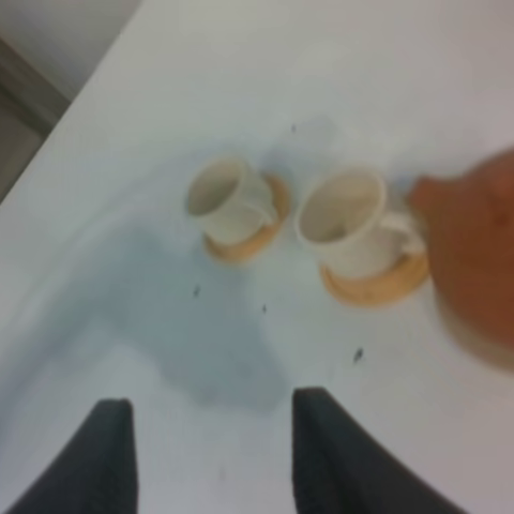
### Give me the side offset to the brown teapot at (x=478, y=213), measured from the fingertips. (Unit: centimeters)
11.9 cm right

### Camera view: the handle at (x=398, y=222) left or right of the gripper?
Right

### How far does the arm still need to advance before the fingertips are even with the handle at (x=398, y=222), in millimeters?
213 mm

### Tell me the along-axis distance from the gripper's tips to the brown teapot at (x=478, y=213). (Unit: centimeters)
15.2 cm

